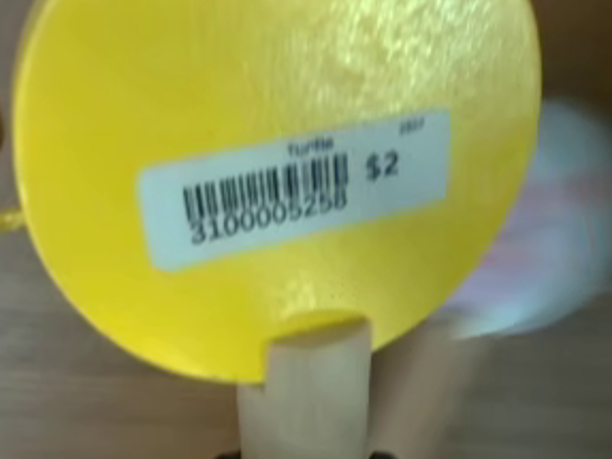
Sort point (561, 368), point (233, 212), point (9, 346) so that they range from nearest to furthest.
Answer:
point (233, 212) → point (9, 346) → point (561, 368)

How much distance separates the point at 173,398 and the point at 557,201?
0.091 metres

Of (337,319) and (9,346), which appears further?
(9,346)

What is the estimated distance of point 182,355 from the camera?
68 millimetres

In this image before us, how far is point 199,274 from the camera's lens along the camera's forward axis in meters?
0.066

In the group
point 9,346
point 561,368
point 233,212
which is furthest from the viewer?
point 561,368

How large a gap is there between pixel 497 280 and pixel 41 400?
0.325ft

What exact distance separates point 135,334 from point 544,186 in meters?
0.096

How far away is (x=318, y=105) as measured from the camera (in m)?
0.063

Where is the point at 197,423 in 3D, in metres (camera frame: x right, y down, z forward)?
(-0.025, 0.044, 0.156)

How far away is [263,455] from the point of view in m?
0.075

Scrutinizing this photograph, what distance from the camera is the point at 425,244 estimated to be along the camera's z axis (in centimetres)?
7.3

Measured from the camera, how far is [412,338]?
0.155 m

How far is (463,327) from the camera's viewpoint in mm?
141

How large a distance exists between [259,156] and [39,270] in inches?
3.45

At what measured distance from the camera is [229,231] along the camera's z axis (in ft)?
0.214

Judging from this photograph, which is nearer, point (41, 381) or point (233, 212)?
point (233, 212)

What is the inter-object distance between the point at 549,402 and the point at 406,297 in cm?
11.2

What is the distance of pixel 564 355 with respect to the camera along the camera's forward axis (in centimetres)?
16.4

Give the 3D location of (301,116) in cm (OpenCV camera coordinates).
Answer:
(0.0, -1.0, 6.3)

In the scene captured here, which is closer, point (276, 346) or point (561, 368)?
point (276, 346)

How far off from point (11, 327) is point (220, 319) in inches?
3.48

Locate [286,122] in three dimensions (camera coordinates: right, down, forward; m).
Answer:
(-0.002, -0.010, 0.063)
